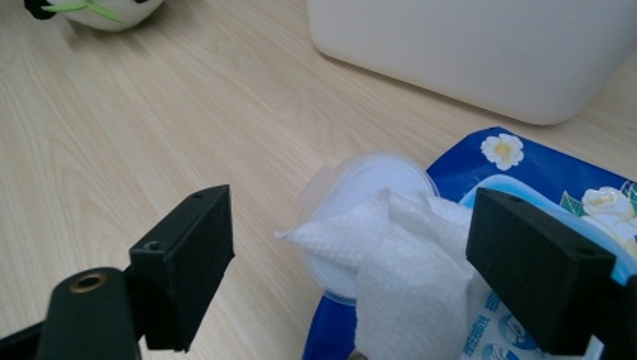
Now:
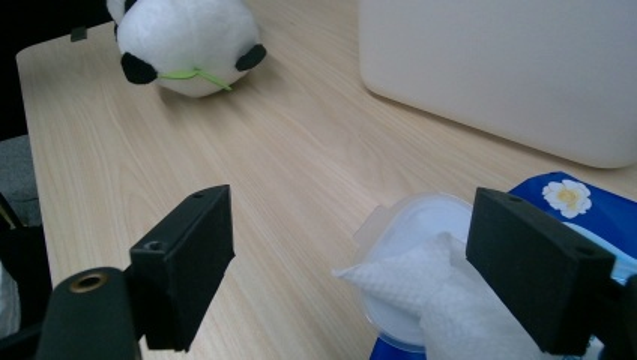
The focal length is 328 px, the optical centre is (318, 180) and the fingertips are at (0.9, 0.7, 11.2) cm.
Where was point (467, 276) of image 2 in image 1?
[405, 229]
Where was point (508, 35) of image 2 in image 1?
out of view
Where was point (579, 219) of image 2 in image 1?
[512, 171]
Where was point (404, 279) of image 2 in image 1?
[346, 236]
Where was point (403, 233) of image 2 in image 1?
[347, 191]
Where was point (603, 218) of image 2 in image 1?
[533, 169]
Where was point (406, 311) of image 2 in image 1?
[347, 267]
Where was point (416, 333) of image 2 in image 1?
[356, 287]
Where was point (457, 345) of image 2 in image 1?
[391, 294]
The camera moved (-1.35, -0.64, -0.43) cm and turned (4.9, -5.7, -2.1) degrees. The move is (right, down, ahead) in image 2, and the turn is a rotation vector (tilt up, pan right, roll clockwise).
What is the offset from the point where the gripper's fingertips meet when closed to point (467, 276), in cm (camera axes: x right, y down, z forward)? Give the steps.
In image 1: (405, 229)
Lens distortion: small
Without the rotation = (405, 229) rotated by (-4.9, 5.7, 2.1) degrees = (440, 264)
Parallax in x = 440 − 467 = -27 px
Pixels from centre = 440 − 318 = 122 px
Depth = (focal length × move right − pixels from centre × move ahead) / parallax = (328 × (-1.35) − 122 × (-0.43)) / (-27) = (-442.8 − (-52.46)) / (-27) = -390.34 / (-27) = 14.5 cm
Right of the camera = (x − centre x) × depth / focal length = (467 − 318) × 14.5 / 328 = 6.6 cm
Down from the camera = (y − centre y) × depth / focal length = (276 − 180) × 14.5 / 328 = 4.2 cm
From the fingertips = (right, down, depth) − fingertips = (6.6, 4.2, 14.5) − (0.9, 0.7, 11.2) = (5.7, 3.5, 3.3) cm
Would the fingertips close on that exact spot? no
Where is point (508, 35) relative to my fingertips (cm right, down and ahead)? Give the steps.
In image 1: out of view, so can't triangulate
Depth ≈ 21.5 cm
Right of the camera ≈ 12.6 cm
Down from the camera ≈ -9.6 cm
From the fingertips = (right, down, depth) − fingertips = (12.6, -9.6, 21.5) − (0.9, 0.7, 11.2) = (11.7, -10.3, 10.3) cm
Would the fingertips close on that exact spot? no
